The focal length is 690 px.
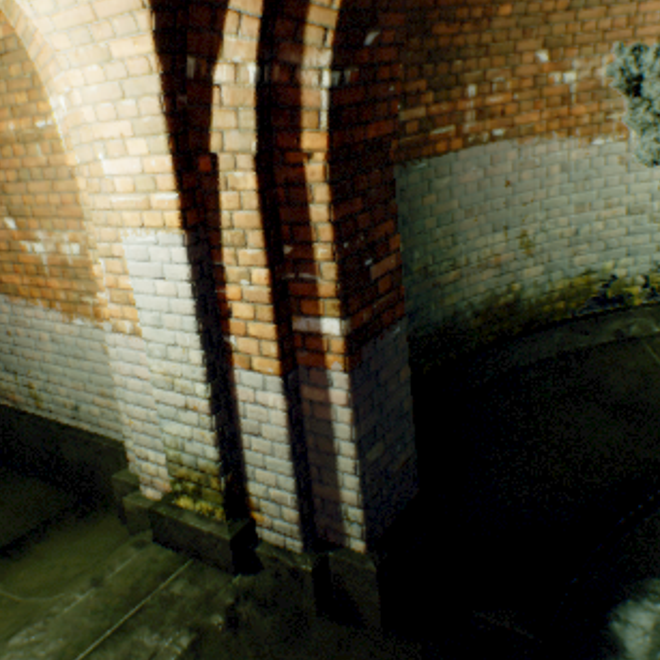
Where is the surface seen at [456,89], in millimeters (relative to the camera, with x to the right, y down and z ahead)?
(911, -1800, 5076)

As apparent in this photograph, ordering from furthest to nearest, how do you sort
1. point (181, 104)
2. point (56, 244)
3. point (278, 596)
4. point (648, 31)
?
point (648, 31)
point (56, 244)
point (278, 596)
point (181, 104)

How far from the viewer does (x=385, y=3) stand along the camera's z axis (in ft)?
10.0

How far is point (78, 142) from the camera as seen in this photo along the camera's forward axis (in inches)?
143

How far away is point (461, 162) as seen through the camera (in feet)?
17.5

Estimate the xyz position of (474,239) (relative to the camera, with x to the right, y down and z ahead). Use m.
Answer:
(1.11, -0.75, 5.62)

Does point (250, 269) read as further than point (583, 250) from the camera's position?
No

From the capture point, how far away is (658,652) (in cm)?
389

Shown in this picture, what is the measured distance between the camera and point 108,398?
5045mm

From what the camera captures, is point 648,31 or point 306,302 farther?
point 648,31

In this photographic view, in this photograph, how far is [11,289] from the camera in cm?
528

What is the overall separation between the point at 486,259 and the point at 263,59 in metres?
3.30

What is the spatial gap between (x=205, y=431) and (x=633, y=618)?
8.20 feet

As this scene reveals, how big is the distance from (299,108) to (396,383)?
1.63 meters

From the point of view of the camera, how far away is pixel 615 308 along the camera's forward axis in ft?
21.5

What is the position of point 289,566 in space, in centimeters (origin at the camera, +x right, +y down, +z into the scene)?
(-24, 121, 376)

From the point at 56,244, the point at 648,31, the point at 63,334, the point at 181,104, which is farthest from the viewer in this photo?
the point at 648,31

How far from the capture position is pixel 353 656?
3653mm

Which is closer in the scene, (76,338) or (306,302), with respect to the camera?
(306,302)

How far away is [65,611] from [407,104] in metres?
3.78

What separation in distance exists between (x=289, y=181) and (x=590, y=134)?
3.69 m

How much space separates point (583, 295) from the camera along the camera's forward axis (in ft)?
21.0

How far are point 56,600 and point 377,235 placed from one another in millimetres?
2610
